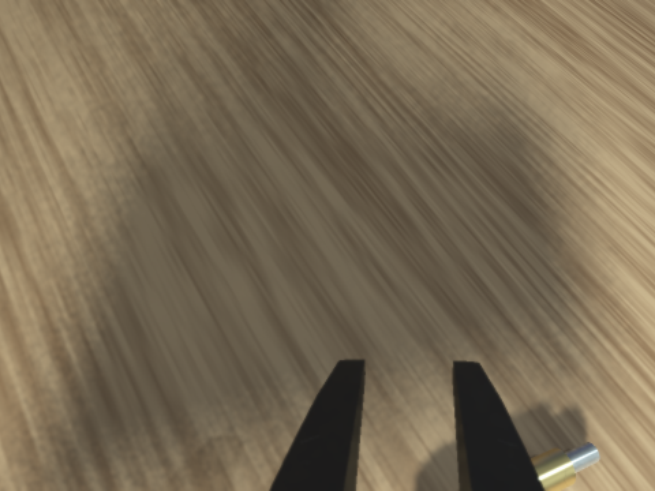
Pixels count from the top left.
Across and up/down, how far is the plug from where the TCP is pointing?
Needs 4 cm to the right and 4 cm down to point at the plug.
Estimate the straight-line distance from the gripper tips to pixel <520, 191>.
approx 12 cm
Does pixel <208, 142> appear on the left or right relative to the tool tip?
Left, no doubt.
From the fingertips, how far forward (along the gripper axis) is pixel <56, 340>?
Estimated 3 cm.
